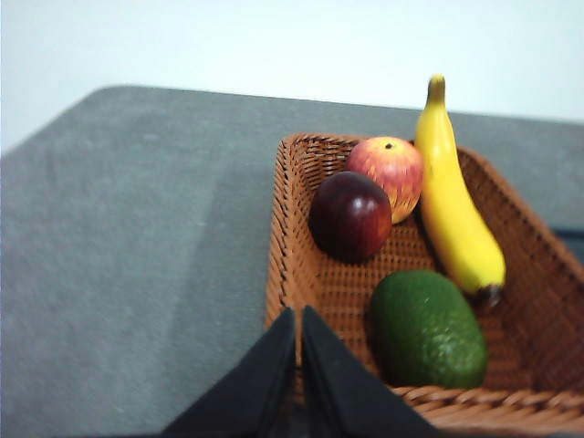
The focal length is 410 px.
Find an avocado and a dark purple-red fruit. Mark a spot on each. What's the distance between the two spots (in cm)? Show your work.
Avocado: pixel (429, 341), depth ≈ 20.4 cm
Dark purple-red fruit: pixel (349, 218), depth ≈ 29.5 cm
Gap in the image plane ≈ 6.7 cm
Depth gap = 29.5 − 20.4 = 9.1 cm
Total distance = √(gap in the image plane² + depth gap²) = √(6.7² + 9.1²) = 11.3 cm
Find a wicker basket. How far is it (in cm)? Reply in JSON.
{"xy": [509, 396], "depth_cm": 17.6}
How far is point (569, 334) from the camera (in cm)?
24.0
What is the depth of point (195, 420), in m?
0.070
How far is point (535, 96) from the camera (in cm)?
72.6
